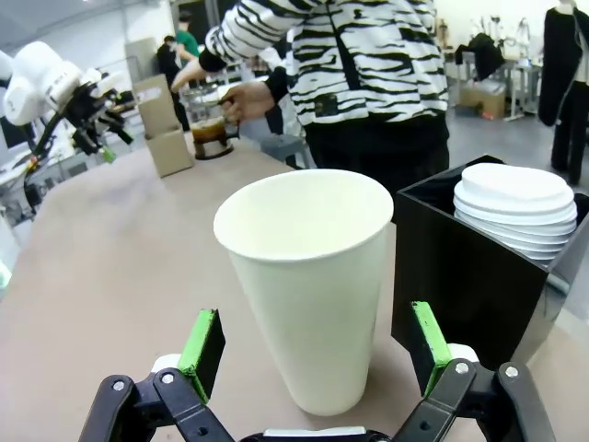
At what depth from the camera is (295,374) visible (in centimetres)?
19.3

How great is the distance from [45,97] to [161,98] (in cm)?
29.0

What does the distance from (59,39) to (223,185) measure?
6414mm

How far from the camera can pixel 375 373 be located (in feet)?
0.81

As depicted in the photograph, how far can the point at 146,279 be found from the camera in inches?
15.97

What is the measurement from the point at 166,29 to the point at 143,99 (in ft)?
20.31

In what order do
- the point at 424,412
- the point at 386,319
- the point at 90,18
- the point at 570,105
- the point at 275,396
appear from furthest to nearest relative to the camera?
the point at 90,18 → the point at 570,105 → the point at 386,319 → the point at 275,396 → the point at 424,412

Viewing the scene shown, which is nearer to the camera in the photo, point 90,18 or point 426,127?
point 426,127

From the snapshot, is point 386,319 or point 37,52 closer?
point 386,319

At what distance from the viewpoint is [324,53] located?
1.792ft

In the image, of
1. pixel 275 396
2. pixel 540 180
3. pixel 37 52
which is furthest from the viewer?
pixel 37 52

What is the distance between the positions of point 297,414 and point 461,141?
3.65 meters

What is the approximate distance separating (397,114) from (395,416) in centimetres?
47.1

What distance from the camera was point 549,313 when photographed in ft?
0.55

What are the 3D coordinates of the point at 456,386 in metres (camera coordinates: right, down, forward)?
(0.048, 0.047, 0.084)

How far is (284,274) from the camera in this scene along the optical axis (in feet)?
0.45

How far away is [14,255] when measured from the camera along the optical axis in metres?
0.70

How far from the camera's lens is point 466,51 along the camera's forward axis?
3.61 meters

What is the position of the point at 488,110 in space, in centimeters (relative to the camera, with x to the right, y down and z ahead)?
(263.9, -159.8, 386.0)

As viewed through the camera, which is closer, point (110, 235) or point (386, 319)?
point (386, 319)

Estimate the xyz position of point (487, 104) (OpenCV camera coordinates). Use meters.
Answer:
(2.616, -1.679, 3.826)

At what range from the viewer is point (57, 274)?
0.45 m

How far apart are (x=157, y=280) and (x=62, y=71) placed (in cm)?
49.0
